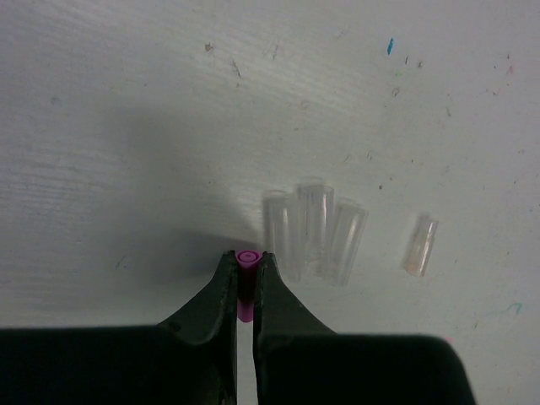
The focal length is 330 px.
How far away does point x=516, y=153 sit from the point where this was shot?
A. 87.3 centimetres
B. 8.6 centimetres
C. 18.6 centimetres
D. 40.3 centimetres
C
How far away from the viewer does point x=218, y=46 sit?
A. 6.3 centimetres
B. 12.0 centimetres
B
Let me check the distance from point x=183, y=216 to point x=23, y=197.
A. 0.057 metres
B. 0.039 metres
A
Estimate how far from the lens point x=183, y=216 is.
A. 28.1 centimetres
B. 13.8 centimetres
B
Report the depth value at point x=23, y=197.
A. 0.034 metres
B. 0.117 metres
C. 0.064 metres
B
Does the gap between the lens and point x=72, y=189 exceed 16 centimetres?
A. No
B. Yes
A
